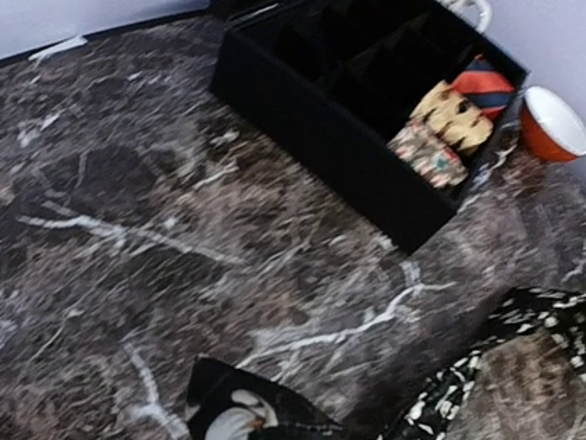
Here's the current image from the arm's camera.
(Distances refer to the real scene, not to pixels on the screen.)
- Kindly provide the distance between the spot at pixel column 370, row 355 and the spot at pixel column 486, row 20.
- 48.4 cm
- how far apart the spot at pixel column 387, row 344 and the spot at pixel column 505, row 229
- 22.5 cm
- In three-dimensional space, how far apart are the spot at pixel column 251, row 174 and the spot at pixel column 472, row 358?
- 24.1 cm
